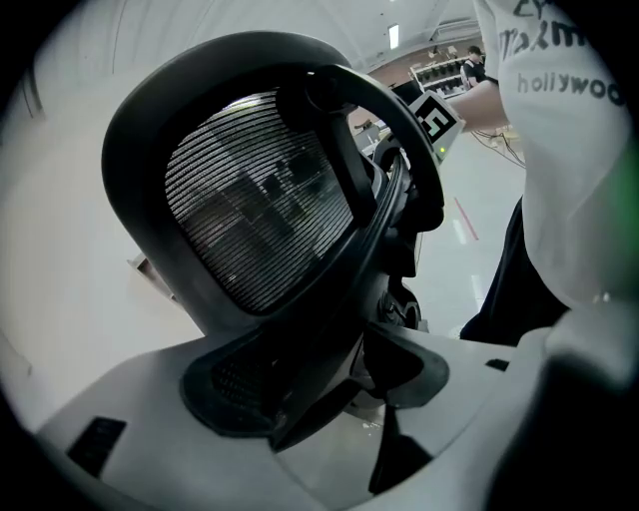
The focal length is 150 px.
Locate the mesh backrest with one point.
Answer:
(254,210)

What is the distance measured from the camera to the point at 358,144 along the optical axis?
2.07 m

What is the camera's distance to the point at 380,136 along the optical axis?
5.779ft
